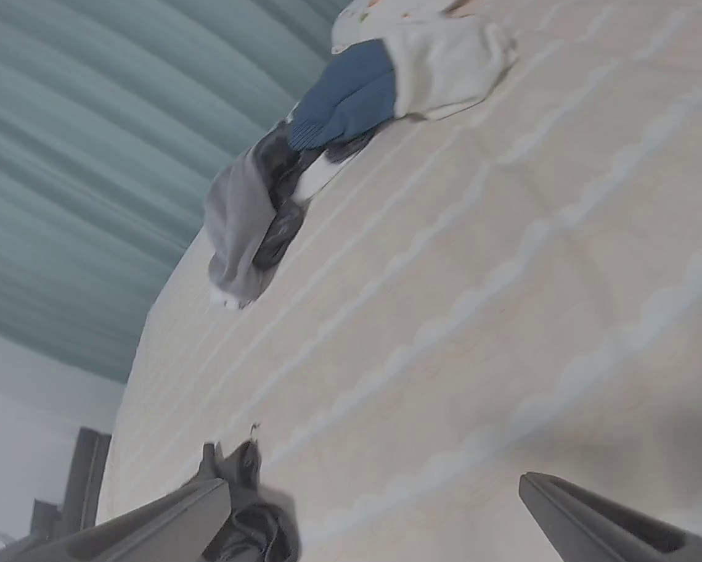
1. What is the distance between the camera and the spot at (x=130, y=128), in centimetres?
~126.4 cm
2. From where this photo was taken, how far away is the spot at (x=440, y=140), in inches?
~11.7 in
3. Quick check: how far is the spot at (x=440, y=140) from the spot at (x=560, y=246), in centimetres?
~18.3 cm
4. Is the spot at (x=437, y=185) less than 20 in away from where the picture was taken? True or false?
True
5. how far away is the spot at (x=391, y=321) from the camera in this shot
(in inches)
~9.0 in
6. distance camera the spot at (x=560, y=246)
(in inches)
~6.2 in
